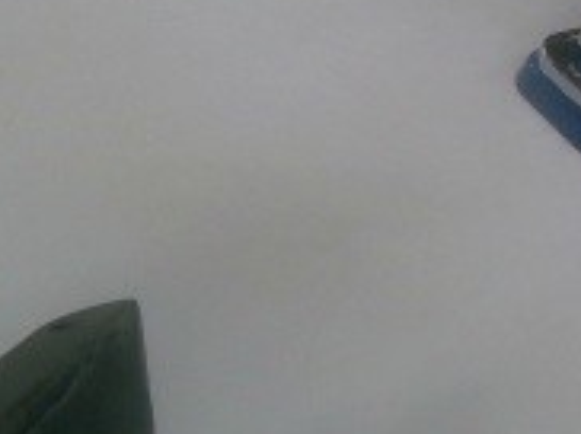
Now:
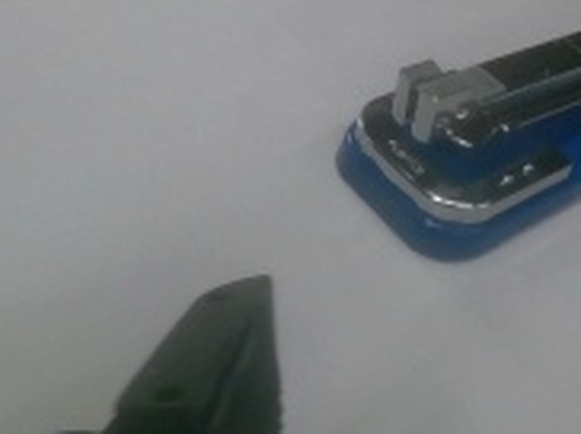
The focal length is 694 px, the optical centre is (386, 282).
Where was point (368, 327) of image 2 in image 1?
[548, 198]
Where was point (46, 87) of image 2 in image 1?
[281, 2]
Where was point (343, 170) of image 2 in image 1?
[521, 88]
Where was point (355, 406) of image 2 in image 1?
[542, 249]
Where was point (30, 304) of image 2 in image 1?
[291, 149]
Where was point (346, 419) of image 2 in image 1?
[535, 255]
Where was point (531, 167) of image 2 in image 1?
out of view
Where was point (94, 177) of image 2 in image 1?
[327, 69]
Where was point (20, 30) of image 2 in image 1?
out of view
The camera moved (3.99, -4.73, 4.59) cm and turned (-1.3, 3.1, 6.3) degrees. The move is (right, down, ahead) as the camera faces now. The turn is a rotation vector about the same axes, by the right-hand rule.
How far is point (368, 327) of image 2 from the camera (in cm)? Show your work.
In image 1: (548, 198)
Lens distortion: small
Without the rotation = (548, 198) rotated by (1.3, -3.1, -6.3) degrees = (498, 168)
Disparity in y = 168 - 327 = -159 px
Pixels from centre = 168 - 282 = -114 px
Depth = (focal length * move down - pixels from centre * move ahead) / disparity = (694 * (-4.73) - (-114) * 4.59) / (-159) = (-3282.62 - (-523.26)) / (-159) = -2759.36 / (-159) = 17.4 cm
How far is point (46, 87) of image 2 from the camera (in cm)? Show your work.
In image 1: (281, 2)
Lens distortion: small
Without the rotation = (281, 2) rotated by (1.3, -3.1, -6.3) degrees = (209, -4)
Disparity in x = 209 - 46 = 163 px
Pixels from centre = 209 - 386 = -177 px
Depth = (focal length * move right - pixels from centre * move ahead) / disparity = (694 * 3.99 - (-177) * 4.59) / 163 = (2769.06 - (-812.43)) / 163 = 3581.49 / 163 = 22.0 cm
